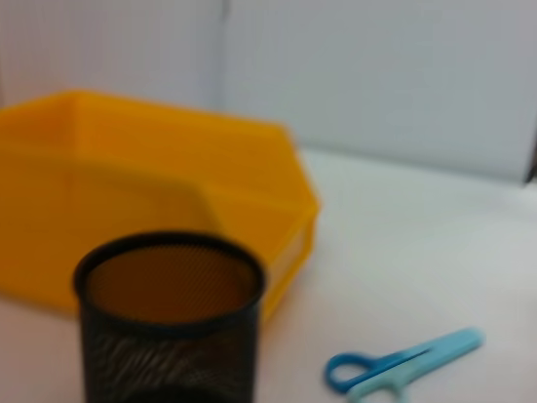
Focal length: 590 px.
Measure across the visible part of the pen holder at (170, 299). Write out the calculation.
Actual span ≈ 7.1 cm
Opposite edges: (81, 323), (257, 323)
Span in pixels = 257 - 81 = 176 px
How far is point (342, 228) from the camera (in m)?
0.561
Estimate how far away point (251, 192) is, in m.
0.460
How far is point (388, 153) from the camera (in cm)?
77.3
